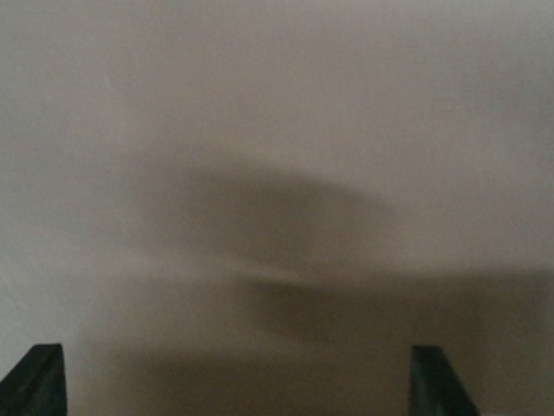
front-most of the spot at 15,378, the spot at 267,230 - the spot at 15,378
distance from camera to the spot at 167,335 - 22.5 cm
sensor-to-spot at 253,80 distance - 17.3 cm
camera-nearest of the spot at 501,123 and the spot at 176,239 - the spot at 501,123
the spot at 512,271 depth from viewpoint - 19.9 cm
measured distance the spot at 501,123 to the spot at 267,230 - 8.2 cm
